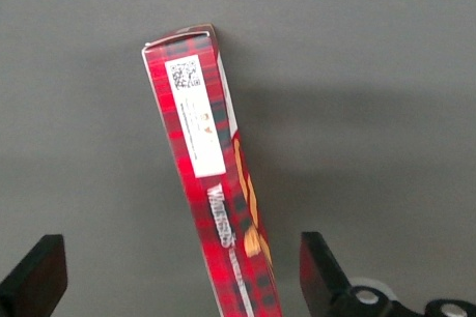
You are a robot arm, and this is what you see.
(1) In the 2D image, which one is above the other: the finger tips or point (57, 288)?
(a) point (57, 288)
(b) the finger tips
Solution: (b)
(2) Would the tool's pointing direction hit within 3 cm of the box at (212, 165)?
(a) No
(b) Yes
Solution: (b)
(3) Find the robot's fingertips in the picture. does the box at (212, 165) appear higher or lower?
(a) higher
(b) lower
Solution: (a)
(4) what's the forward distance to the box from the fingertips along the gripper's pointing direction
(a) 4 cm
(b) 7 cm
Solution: (b)
